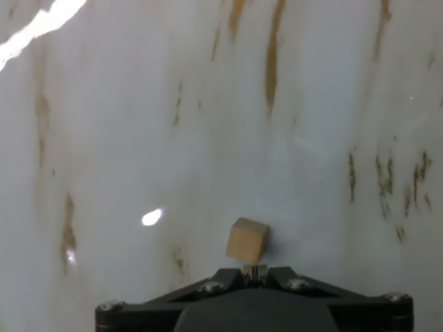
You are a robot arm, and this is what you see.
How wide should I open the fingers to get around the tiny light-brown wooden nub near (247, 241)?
2.2 centimeters
